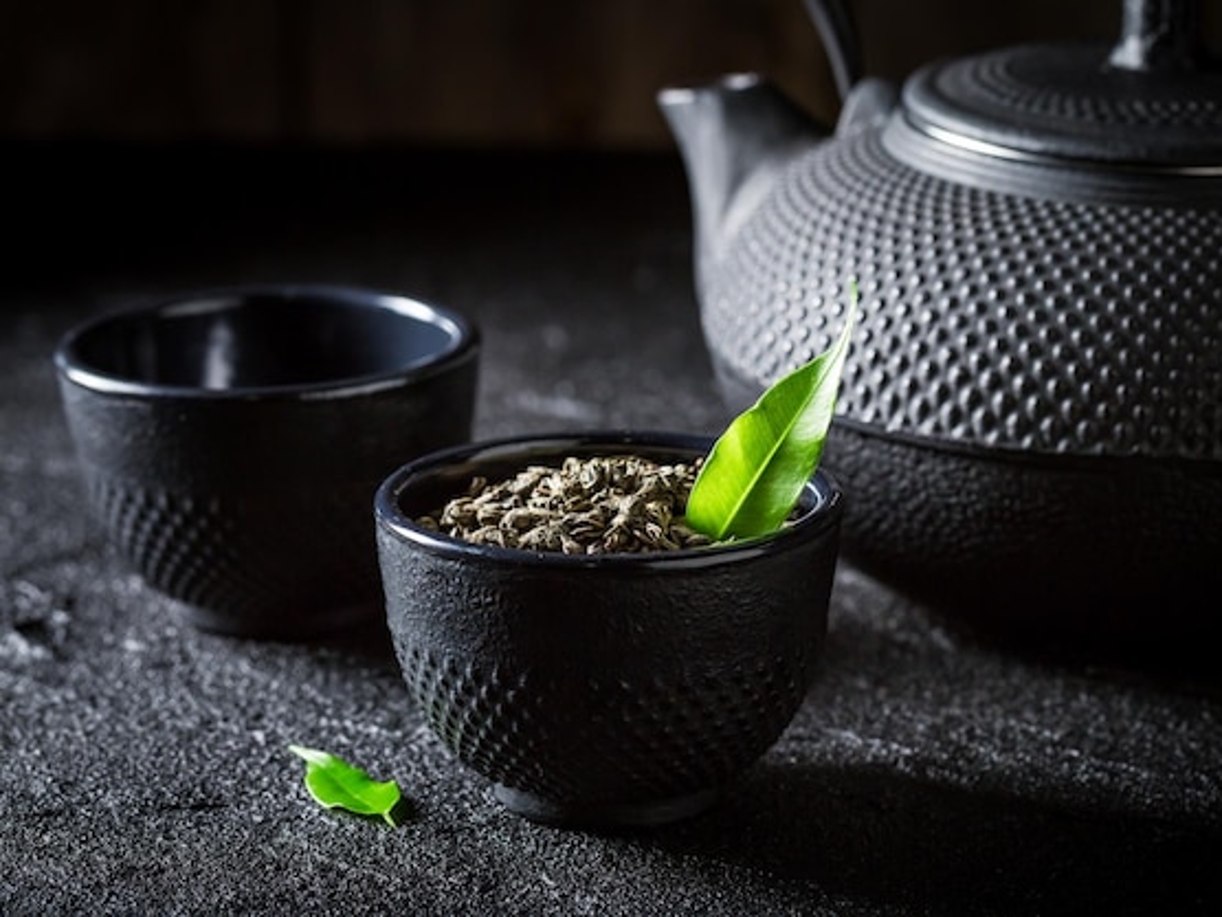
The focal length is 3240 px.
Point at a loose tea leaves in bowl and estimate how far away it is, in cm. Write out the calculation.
Pixel: (579, 509)
Opposite edges: (418, 520), (686, 502)
Size in the image = sqrt((686 - 418)^2 + (520 - 502)^2) = 269 px
Physical size: about 4.6 cm
Distance from the camera = focal length * physical size / size in the image = 3240 * 4.6 / 269 = 55.4 cm
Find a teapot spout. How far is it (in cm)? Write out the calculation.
Pixel: (732, 150)
Opposite edges: (700, 289), (754, 75)
Size in the image = sqrt((754 - 700)^2 + (289 - 75)^2) = 221 px
Physical size: about 4.7 cm
Distance from the camera = focal length * physical size / size in the image = 3240 * 4.7 / 221 = 68.9 cm
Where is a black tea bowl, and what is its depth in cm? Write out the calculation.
Pixel: (601, 643)
Opposite edges: (390, 608), (812, 674)
Size in the image = sqrt((812 - 390)^2 + (674 - 608)^2) = 427 px
Physical size: about 7.0 cm
Distance from the camera = focal length * physical size / size in the image = 3240 * 7.0 / 427 = 53.1 cm
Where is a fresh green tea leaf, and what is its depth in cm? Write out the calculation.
Pixel: (770, 449)
Opposite edges: (711, 535), (858, 291)
Size in the image = sqrt((858 - 711)^2 + (535 - 291)^2) = 285 px
Physical size: about 4.7 cm
Distance from the camera = focal length * physical size / size in the image = 3240 * 4.7 / 285 = 53.4 cm
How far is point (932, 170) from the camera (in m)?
0.626
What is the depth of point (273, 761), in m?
0.584
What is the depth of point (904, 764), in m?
0.589
